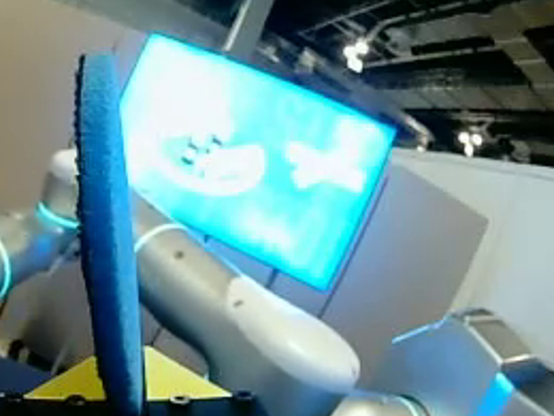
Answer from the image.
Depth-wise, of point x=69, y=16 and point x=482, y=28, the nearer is point x=69, y=16.
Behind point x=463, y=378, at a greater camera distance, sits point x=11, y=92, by 1.48 metres.
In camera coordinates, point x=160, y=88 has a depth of 1.68 metres.
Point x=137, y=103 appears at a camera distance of 1.69 metres.
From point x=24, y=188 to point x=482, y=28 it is 6.08 metres.
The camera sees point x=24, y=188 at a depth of 2.03 metres.
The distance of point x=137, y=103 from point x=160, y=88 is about 0.11 metres.
